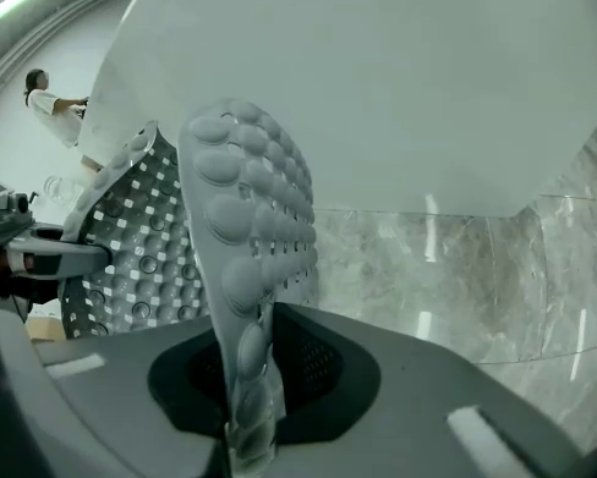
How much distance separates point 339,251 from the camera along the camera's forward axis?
0.477 m

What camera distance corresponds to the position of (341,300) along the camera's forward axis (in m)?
0.443

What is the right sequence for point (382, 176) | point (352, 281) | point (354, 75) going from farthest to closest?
1. point (352, 281)
2. point (382, 176)
3. point (354, 75)

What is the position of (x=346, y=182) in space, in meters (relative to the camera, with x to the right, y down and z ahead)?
(0.110, -0.123, 0.399)

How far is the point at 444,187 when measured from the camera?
325 mm

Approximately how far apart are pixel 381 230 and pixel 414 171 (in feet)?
0.567

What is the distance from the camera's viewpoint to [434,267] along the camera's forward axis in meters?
0.382

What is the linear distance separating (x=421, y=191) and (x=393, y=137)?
0.161 meters

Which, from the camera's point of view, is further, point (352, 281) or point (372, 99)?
point (352, 281)

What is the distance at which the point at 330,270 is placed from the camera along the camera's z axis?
47.3 cm

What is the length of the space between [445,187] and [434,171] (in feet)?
0.189

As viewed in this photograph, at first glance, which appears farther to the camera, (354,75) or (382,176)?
(382,176)

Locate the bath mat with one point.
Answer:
(248,229)

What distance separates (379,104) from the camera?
0.688ft

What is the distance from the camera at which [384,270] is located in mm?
424

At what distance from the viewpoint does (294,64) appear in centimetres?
18.1

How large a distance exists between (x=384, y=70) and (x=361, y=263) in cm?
38.7

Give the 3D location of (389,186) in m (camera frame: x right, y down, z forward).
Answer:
(0.198, -0.108, 0.374)
